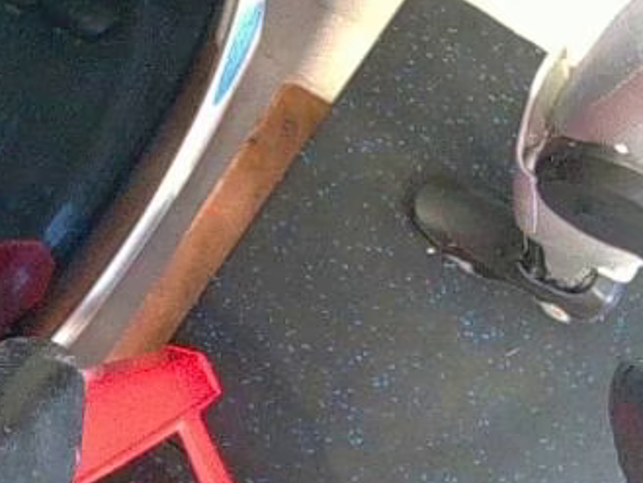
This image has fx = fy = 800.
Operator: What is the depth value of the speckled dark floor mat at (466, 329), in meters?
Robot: 0.691 meters
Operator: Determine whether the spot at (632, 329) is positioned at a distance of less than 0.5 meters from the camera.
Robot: No
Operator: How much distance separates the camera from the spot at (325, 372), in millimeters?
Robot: 681 millimeters
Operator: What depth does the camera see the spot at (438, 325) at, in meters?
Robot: 0.691 meters
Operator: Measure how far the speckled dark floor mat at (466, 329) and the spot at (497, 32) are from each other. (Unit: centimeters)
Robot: 27.3 centimeters
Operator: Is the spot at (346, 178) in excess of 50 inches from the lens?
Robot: No
